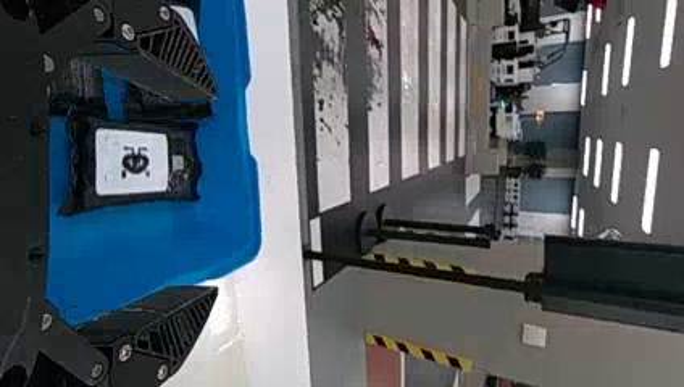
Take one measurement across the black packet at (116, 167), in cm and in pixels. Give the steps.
Real size ~ 12.2 cm
Edges: (71, 164), (199, 174)
Apparent size = sqrt((199 - 71)**2 + (174 - 164)**2) = 128 px
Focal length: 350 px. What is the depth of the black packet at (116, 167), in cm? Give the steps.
Distance from the camera = focal length * real size / apparent size = 350 * 12.2 / 128 = 33.4 cm
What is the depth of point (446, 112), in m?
4.843
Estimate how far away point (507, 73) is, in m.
8.417
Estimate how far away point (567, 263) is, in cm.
141.0
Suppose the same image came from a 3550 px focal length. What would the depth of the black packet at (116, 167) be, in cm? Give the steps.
Distance from the camera = focal length * real size / apparent size = 3550 * 12.2 / 128 = 338.4 cm
